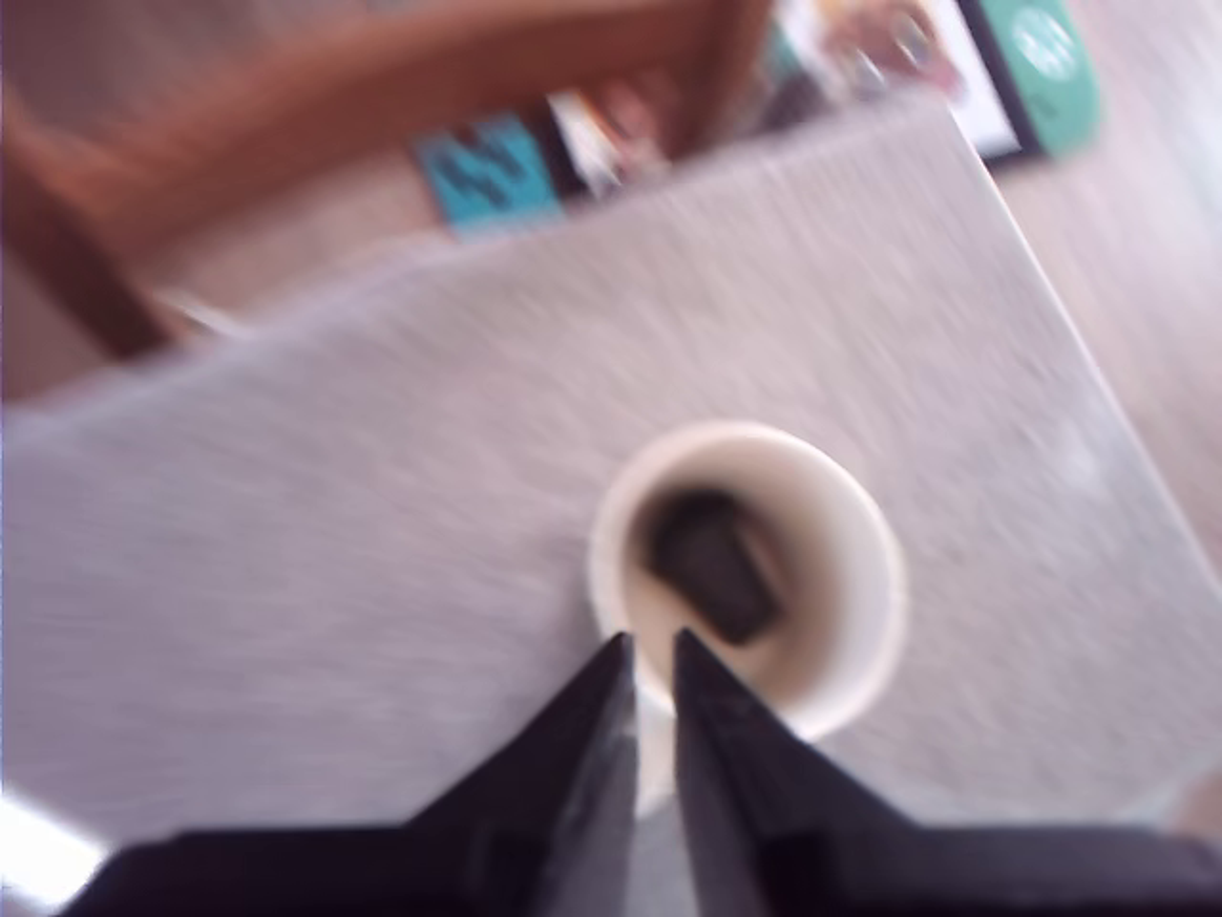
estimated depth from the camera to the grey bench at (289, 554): 28 cm.
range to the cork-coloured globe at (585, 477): No cork-coloured globe in this image.
